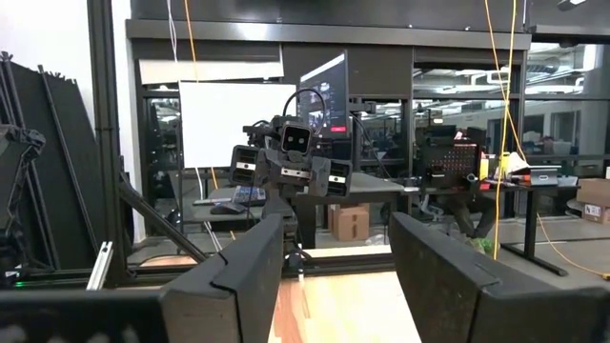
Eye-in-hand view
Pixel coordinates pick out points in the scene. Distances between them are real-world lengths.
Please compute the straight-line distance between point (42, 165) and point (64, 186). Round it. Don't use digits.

twenty-five centimetres

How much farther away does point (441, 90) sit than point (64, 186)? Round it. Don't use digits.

one hundred twenty centimetres

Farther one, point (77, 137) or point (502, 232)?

point (502, 232)

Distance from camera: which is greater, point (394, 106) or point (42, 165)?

point (394, 106)

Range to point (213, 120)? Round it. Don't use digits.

two hundred ninety-nine centimetres

